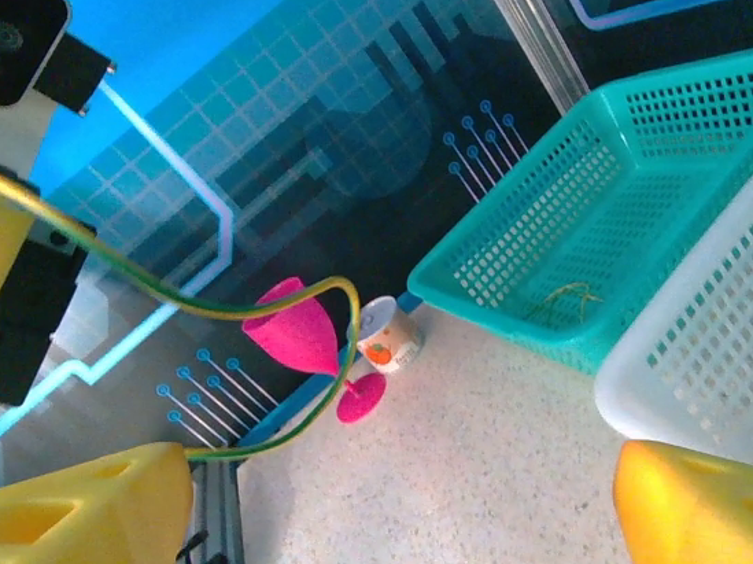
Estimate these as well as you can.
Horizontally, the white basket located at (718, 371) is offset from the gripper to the right.
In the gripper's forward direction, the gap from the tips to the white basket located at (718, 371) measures 20 cm.
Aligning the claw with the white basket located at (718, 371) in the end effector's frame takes 20 cm to the right and 13 cm down.
